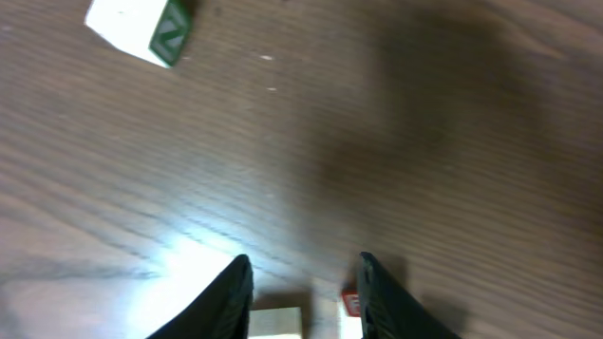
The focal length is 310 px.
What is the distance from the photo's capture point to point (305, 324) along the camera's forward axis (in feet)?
0.547

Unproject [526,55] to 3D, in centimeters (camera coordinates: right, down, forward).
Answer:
(12.8, -6.5, 17.4)

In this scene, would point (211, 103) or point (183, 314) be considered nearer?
point (183, 314)

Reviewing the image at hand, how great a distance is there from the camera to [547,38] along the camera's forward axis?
0.572 ft

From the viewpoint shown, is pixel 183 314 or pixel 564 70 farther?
pixel 564 70

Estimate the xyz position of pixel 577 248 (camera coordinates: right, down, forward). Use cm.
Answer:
(15.3, 4.4, 17.1)

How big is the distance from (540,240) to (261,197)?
0.513ft

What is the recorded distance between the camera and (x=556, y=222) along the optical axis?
0.171 metres

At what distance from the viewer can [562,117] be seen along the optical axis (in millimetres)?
173

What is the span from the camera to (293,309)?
0.543 ft

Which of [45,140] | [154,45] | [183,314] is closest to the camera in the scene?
[183,314]

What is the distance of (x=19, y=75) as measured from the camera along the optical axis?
16.7cm

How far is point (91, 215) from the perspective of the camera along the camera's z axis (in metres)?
0.166

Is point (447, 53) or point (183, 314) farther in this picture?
point (447, 53)

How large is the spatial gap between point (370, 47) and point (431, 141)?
0.205 ft

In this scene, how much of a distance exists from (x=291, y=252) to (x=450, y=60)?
139 millimetres

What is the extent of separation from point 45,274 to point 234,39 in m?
0.164

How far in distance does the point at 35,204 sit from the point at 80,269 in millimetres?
43

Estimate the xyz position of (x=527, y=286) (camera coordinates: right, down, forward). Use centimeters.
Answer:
(12.5, 6.4, 16.9)

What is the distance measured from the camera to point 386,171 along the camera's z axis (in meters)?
0.170

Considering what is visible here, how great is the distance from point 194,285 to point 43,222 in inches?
3.51

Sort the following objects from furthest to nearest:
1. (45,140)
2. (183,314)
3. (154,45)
(45,140) > (154,45) > (183,314)

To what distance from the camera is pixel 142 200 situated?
0.546 ft
